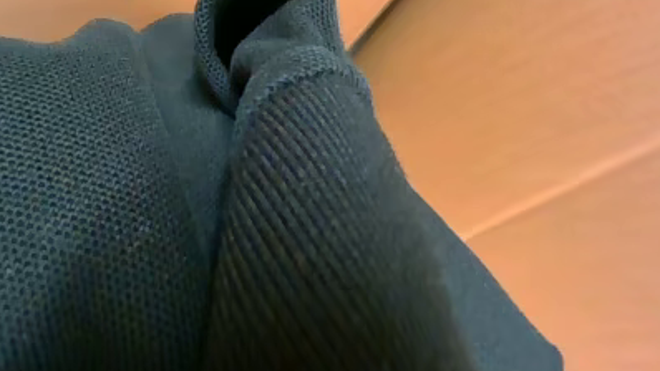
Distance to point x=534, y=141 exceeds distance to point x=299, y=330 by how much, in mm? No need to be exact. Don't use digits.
three hundred thirty-four millimetres
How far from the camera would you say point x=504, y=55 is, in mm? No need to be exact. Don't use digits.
three hundred ninety-eight millimetres
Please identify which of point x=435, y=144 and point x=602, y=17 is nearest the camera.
point x=602, y=17
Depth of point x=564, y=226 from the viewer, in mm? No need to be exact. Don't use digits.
three hundred ninety-eight millimetres
